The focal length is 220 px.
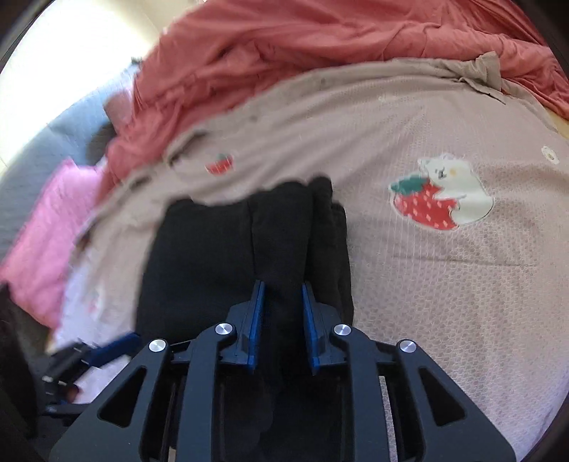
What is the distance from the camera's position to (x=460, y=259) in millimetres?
117

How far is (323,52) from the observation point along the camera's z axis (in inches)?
11.84

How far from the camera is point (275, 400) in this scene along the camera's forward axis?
0.300ft

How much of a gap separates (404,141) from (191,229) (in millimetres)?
238

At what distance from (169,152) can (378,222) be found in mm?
475

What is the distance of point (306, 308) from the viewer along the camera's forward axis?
0.095m

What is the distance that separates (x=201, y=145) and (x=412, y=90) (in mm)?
412

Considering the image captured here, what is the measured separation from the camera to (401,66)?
245mm

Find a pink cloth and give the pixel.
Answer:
[49,235]

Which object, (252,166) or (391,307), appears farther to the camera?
(252,166)

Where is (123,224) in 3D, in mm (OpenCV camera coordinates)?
(-345, -20, 382)

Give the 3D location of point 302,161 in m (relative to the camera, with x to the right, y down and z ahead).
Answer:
(0.023, -0.086, 0.248)

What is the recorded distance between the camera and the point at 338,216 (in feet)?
0.524

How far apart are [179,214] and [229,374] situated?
184 mm

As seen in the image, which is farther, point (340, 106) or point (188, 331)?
point (340, 106)

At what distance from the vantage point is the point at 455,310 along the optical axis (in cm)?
10.3

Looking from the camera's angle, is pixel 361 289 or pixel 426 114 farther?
pixel 426 114

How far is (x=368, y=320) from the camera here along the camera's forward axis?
0.426 feet
